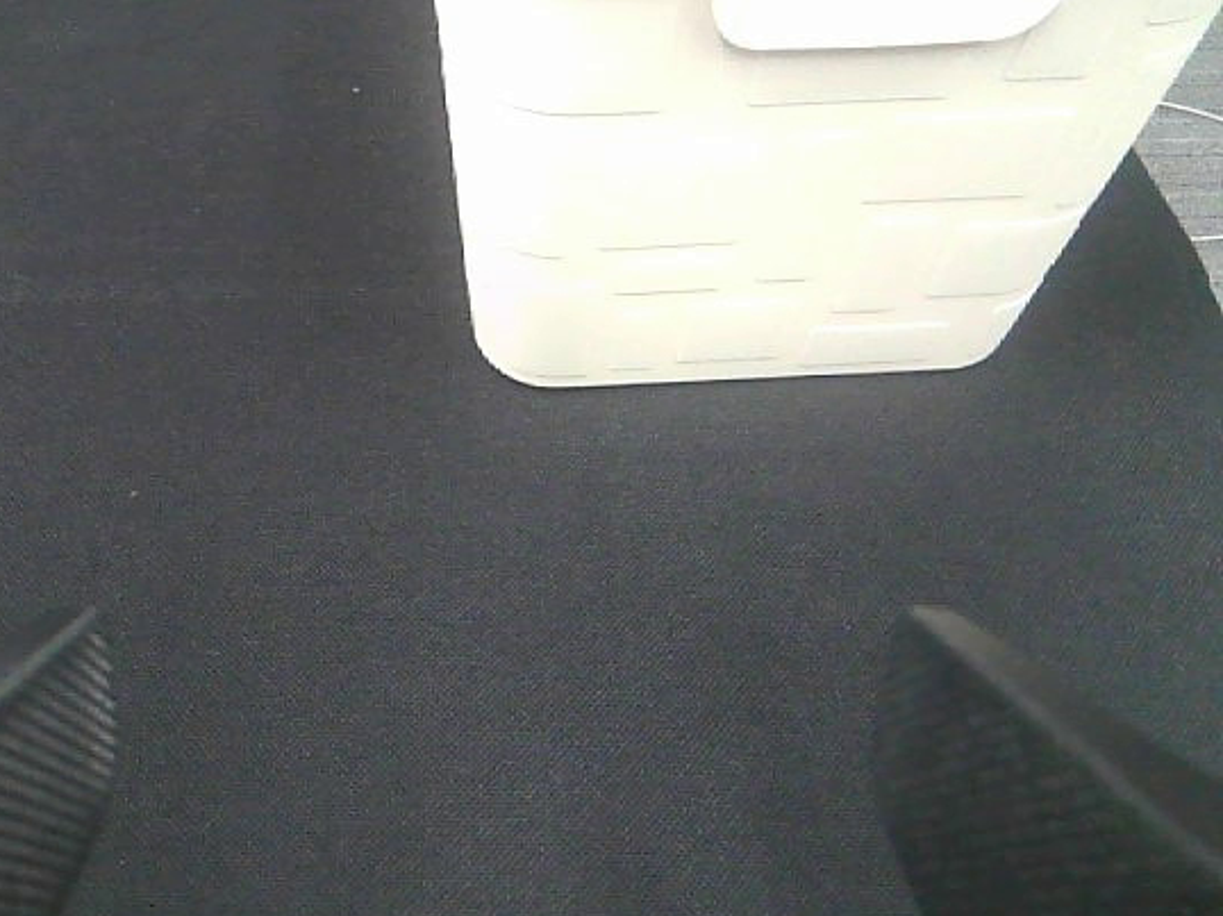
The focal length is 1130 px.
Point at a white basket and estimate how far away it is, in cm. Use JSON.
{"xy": [769, 187], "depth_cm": 35.9}
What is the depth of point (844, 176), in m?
0.358
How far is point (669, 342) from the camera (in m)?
0.425
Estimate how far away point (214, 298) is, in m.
0.478
